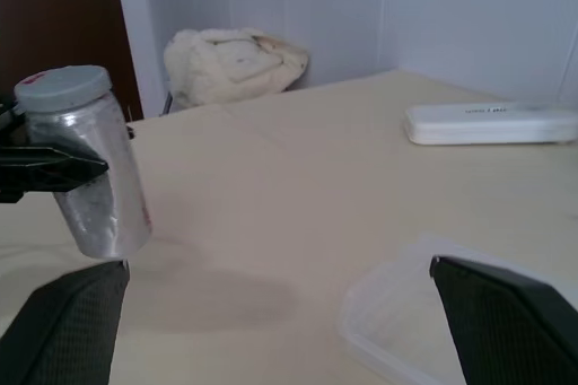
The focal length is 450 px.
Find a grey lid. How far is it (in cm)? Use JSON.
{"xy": [54, 90], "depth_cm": 25.3}
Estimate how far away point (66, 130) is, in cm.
26.0
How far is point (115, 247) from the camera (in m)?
0.316
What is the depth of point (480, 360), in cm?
8.2
